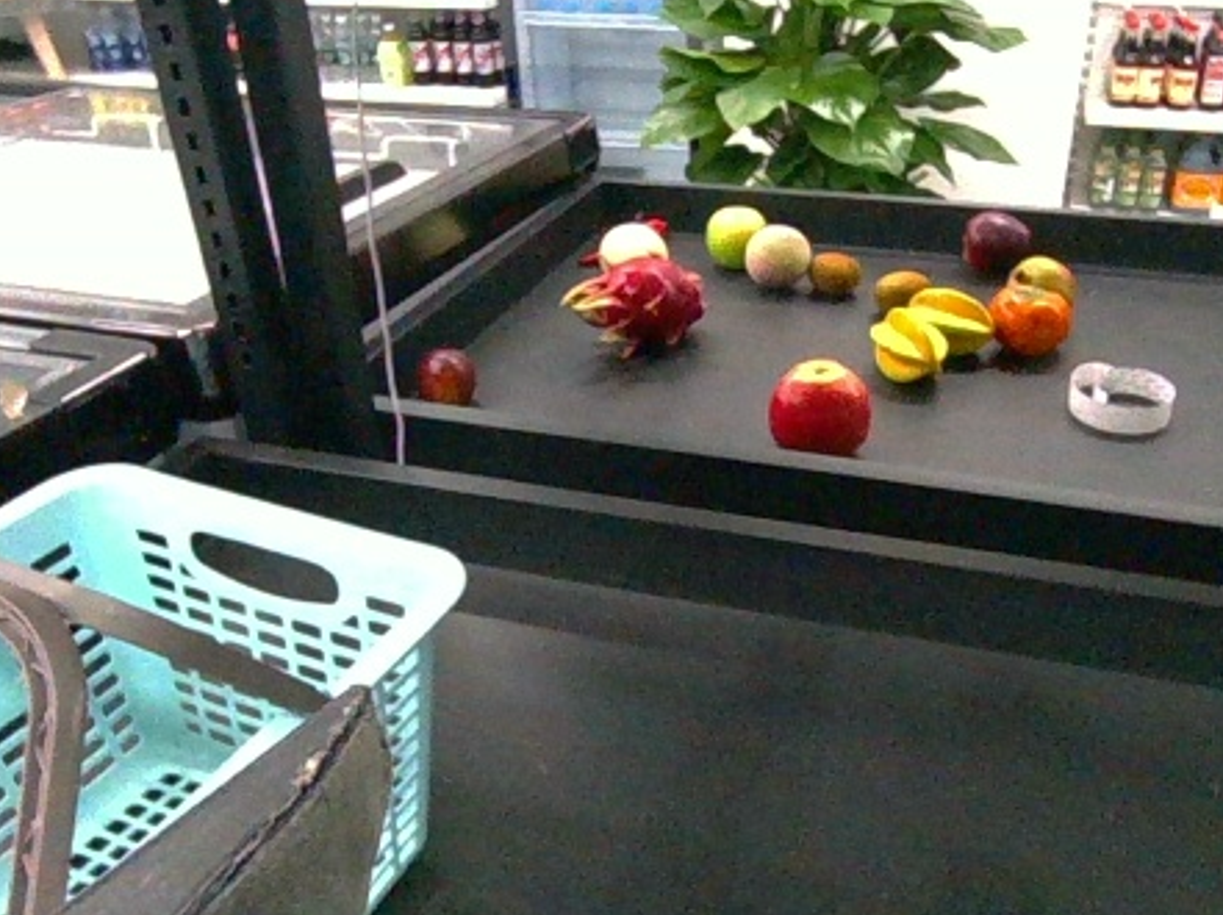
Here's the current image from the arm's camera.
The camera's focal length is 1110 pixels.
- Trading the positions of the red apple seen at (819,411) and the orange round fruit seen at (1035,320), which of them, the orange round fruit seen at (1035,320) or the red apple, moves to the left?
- The orange round fruit.
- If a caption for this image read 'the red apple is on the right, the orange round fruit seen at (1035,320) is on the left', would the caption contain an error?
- Yes.
